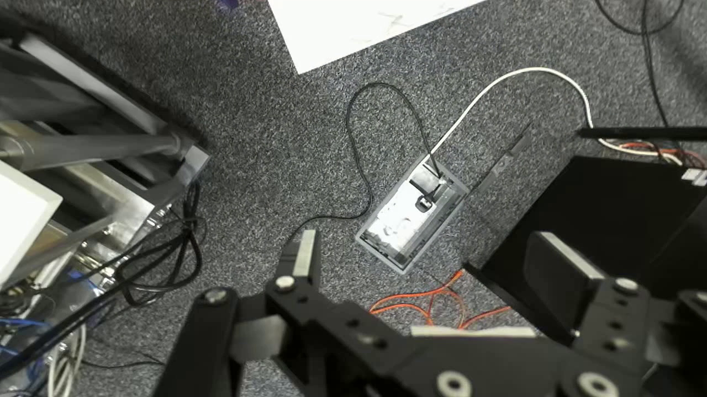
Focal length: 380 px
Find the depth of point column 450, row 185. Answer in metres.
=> 1.187 m
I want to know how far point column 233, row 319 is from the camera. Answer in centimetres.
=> 9.9 cm
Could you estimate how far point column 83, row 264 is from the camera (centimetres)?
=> 69.2 cm
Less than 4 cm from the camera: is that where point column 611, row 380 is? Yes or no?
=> No
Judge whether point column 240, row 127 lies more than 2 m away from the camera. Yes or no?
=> No
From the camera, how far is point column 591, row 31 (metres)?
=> 1.146 m
